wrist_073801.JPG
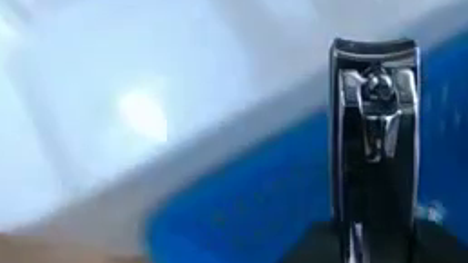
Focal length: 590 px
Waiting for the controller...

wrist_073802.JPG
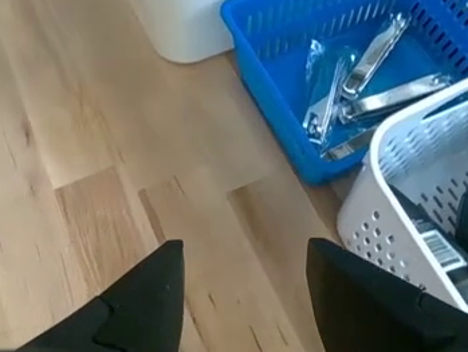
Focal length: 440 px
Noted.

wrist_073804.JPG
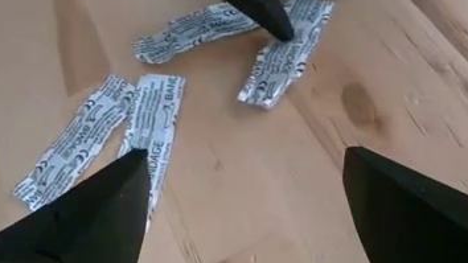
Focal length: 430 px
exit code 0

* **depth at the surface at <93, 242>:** 6.9 centimetres.
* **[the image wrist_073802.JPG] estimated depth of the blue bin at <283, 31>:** 27.4 centimetres.
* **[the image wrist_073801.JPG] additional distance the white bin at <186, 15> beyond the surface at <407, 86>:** 18.2 centimetres.
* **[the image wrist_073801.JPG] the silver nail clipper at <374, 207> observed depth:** 8.7 centimetres.
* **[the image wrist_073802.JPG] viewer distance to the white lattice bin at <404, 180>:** 25.2 centimetres.
